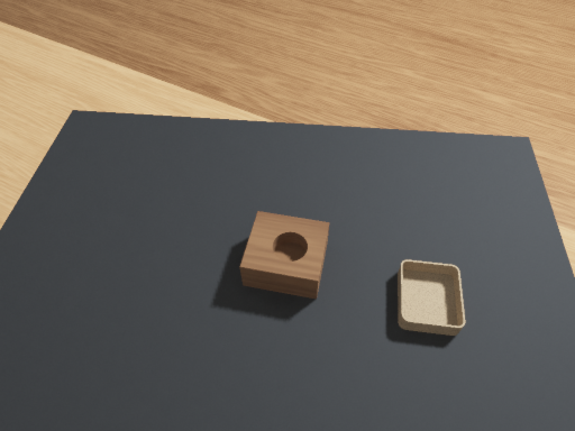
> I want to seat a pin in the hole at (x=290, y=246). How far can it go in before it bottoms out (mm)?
18 mm
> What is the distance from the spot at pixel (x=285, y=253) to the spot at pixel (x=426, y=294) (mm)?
140 mm
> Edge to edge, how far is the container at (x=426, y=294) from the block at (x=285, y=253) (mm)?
74 mm
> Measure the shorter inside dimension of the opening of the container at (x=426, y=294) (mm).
52 mm
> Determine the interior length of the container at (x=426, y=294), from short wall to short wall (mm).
61 mm
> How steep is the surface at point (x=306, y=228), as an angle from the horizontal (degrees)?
0°
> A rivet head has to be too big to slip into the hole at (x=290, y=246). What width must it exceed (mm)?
33 mm
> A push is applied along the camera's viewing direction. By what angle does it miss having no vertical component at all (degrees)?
52°
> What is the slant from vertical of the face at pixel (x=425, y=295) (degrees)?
90°
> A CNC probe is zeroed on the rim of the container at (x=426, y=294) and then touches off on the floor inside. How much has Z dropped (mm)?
16 mm
